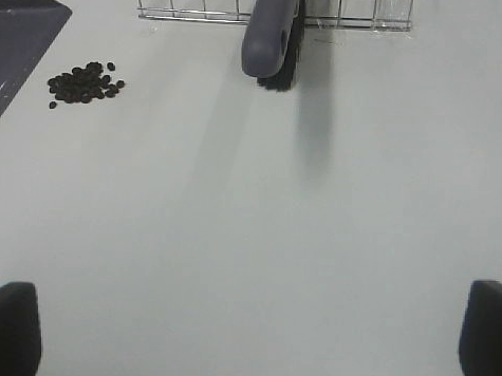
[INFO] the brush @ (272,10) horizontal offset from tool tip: Right: 20 mm
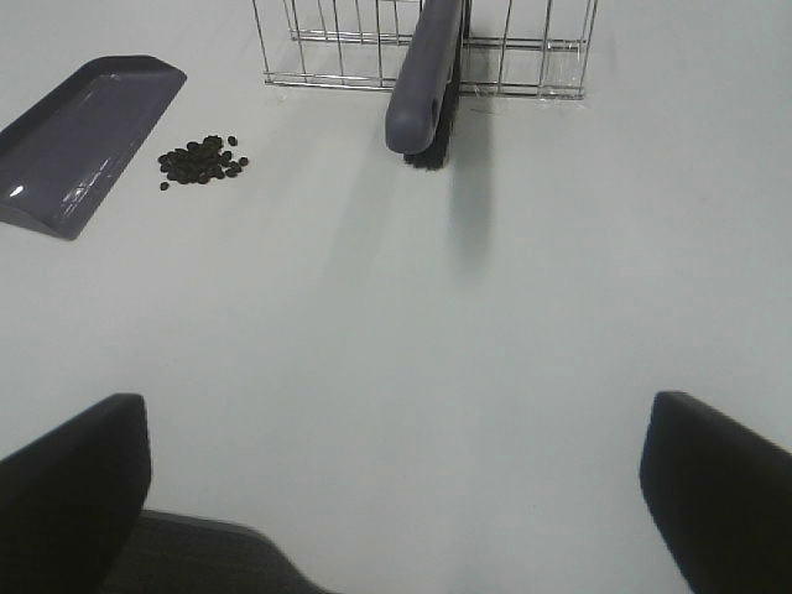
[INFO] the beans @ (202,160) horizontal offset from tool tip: Left: 153 mm
